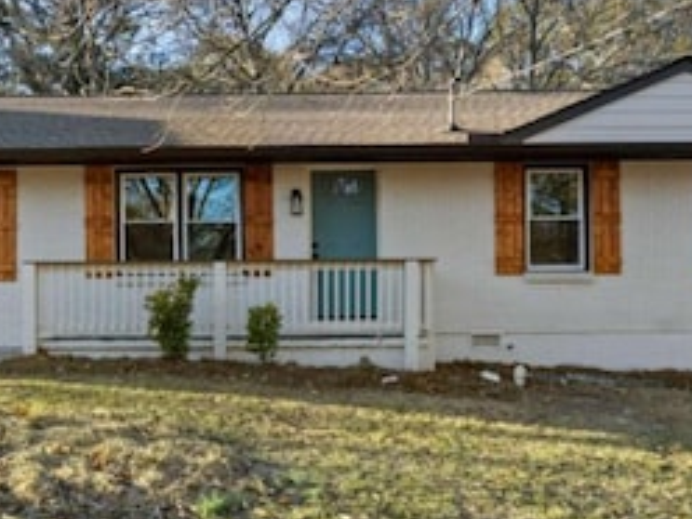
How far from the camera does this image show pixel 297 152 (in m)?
10.4

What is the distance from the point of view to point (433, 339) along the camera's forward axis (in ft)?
34.1

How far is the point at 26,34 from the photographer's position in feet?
56.8

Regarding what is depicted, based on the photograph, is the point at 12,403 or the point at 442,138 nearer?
the point at 12,403

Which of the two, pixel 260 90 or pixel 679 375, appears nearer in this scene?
pixel 260 90

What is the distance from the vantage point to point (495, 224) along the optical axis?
10977 mm

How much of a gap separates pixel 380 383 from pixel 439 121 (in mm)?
4358

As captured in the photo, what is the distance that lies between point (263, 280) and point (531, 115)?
4800 millimetres

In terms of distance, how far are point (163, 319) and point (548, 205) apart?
516cm

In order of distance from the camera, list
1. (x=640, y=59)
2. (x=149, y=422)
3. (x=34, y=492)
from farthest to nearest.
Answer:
(x=640, y=59) → (x=149, y=422) → (x=34, y=492)

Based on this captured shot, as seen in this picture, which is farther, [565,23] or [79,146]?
[565,23]

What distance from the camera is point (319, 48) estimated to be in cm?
661

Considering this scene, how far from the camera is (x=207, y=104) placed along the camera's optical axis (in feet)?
39.9

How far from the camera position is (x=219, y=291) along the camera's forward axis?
9.34 meters

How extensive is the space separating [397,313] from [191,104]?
4556 millimetres

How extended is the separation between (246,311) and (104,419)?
386 cm

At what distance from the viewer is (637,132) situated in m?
10.6

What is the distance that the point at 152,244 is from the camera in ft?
35.3

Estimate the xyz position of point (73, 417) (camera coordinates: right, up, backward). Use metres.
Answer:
(-1.91, -1.10, -5.75)

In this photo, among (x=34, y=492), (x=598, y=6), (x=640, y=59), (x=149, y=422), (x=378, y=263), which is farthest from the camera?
(x=640, y=59)

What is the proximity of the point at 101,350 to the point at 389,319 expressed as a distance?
10.6ft

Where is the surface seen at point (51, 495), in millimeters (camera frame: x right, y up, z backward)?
(-1473, -1176, -4066)

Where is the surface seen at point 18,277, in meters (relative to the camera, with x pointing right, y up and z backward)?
(-4.14, -0.23, -10.39)
